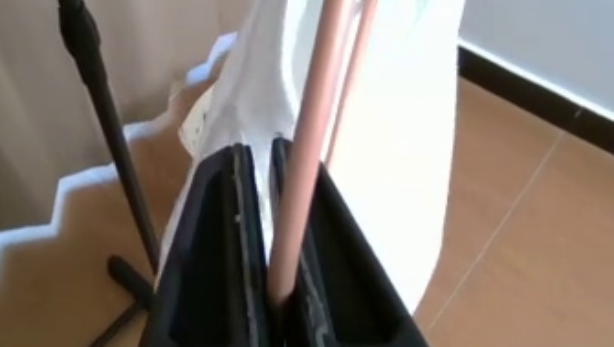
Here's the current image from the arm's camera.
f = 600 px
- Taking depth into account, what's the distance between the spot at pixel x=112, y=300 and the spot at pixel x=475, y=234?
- 80 cm
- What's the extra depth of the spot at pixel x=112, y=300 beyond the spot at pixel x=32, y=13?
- 23 cm
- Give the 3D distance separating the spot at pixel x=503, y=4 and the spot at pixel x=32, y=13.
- 101 cm
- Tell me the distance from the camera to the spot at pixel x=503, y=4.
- 143 cm
